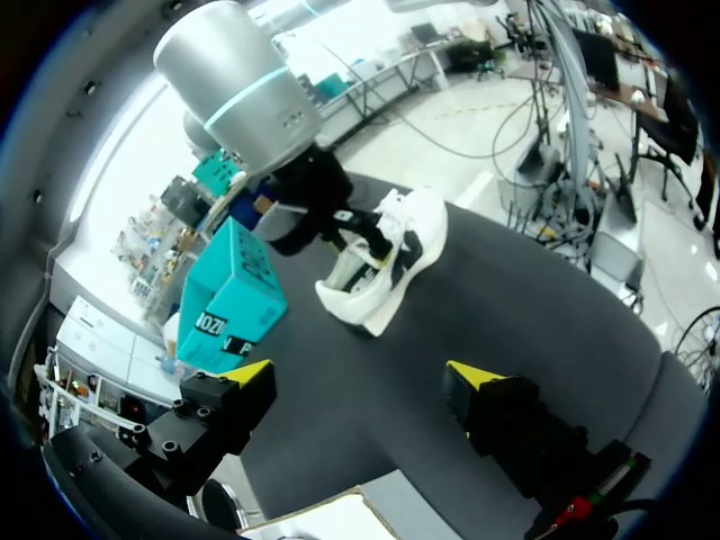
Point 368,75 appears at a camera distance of 2.275 m.
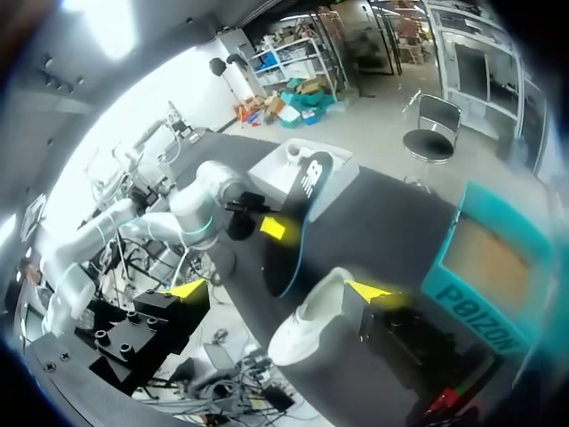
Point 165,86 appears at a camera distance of 3.010 m.
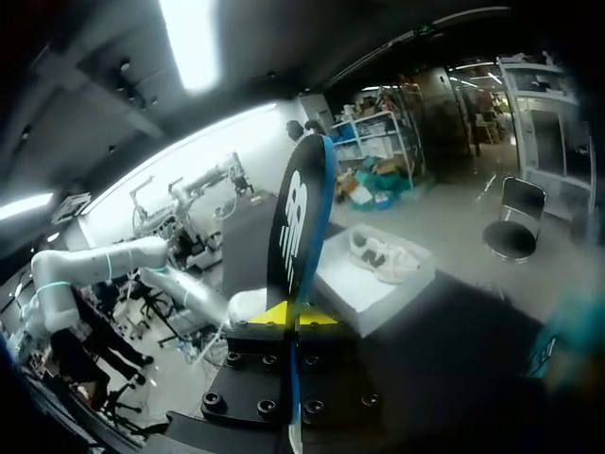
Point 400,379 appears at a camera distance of 0.286 m.
